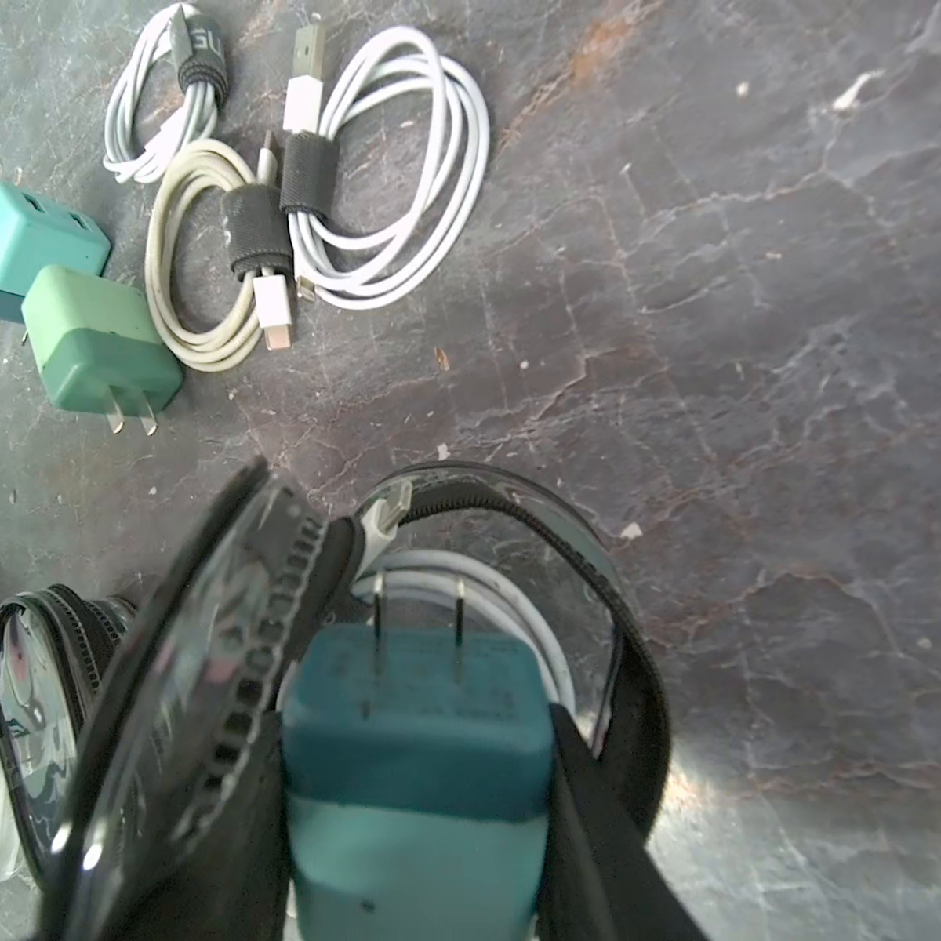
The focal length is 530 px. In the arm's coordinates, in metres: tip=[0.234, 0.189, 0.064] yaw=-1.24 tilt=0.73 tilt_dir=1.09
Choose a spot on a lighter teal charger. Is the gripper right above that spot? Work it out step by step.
Lighter teal charger: pixel (31, 236)
Going straight down, the gripper lands at: (403, 756)
Offset right in the image ≈ -0.180 m
Offset up in the image ≈ 0.134 m
Image right, in the arm's axes = (cos(yaw), sin(yaw)) = (cos(-1.24), sin(-1.24)) = (0.325, -0.946)
Image up, in the arm's axes = (-sin(yaw), cos(yaw)) = (0.946, 0.325)
Move = offset right · image right + offset up · image up = -0.180 · (0.325, -0.946) + 0.134 · (0.946, 0.325) = (0.068, 0.214) m
New position = tip + move = (0.234, 0.189) + (0.068, 0.214) = (0.302, 0.403) m
Distance to move = √(0.068² + 0.214²) = 0.225 m
Lined up (within 0.02 m)? 0.225 ≥ 0.02, so no
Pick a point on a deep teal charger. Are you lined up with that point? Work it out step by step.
Deep teal charger: pixel (417, 734)
Going straight down, the gripper lands at: (403, 756)
Offset right in the image ≈ 0.011 m
Offset up in the image ≈ 0.012 m
Image right, in the arm's axes = (cos(yaw), sin(yaw)) = (cos(-1.24), sin(-1.24)) = (0.325, -0.946)
Image up, in the arm's axes = (-sin(yaw), cos(yaw)) = (0.946, 0.325)
Move = offset right · image right + offset up · image up = 0.011 · (0.325, -0.946) + 0.012 · (0.946, 0.325) = (0.015, -0.007) m
New position = tip + move = (0.234, 0.189) + (0.015, -0.007) = (0.249, 0.182) m
Distance to move = √(0.015² + (-0.007)²) = 0.017 m
Lined up (within 0.02 m)? 0.017 < 0.02, so yes
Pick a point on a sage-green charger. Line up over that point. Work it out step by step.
Sage-green charger: pixel (95, 350)
Going straight down, the gripper lands at: (403, 756)
Offset right in the image ≈ -0.131 m
Offset up in the image ≈ 0.086 m
Image right, in the arm's axes = (cos(yaw), sin(yaw)) = (cos(-1.24), sin(-1.24)) = (0.325, -0.946)
Image up, in the arm's axes = (-sin(yaw), cos(yaw)) = (0.946, 0.325)
Move = offset right · image right + offset up · image up = -0.131 · (0.325, -0.946) + 0.086 · (0.946, 0.325) = (0.039, 0.152) m
New position = tip + move = (0.234, 0.189) + (0.039, 0.152) = (0.273, 0.341) m
Distance to move = √(0.039² + 0.152²) = 0.157 m
Lined up to begin with (within 0.02 m)? 0.157 ≥ 0.02, so no
